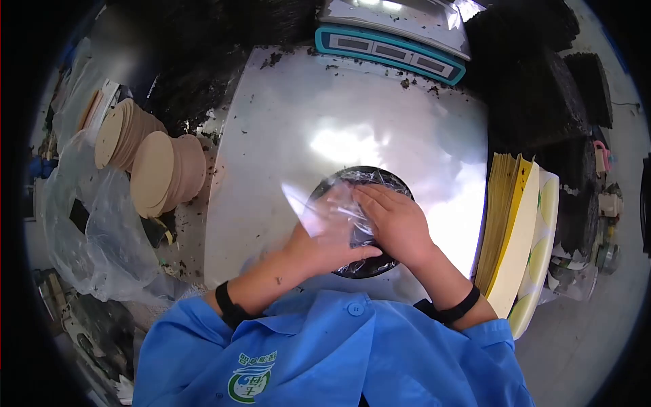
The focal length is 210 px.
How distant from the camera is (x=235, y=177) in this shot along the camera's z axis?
0.367 metres

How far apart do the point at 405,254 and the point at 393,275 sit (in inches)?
8.66

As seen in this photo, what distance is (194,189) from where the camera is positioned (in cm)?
36.6

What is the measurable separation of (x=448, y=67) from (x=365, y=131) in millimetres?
248

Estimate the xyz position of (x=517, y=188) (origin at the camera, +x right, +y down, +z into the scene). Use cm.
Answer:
(37.8, -3.4, 32.3)

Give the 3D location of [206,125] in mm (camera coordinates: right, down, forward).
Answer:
(-303, -178, 378)

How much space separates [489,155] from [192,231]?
2.295 feet

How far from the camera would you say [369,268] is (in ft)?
1.042

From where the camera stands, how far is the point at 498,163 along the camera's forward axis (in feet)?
1.199

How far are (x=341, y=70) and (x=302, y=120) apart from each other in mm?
138

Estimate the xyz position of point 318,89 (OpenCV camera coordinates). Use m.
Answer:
(-0.044, -0.229, 0.371)

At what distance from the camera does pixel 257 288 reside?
235mm

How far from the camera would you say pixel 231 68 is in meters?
0.369

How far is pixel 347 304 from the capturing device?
0.253 m

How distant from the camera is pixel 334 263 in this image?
273mm

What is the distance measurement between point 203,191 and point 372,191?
13.85 inches

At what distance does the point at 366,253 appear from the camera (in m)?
0.282
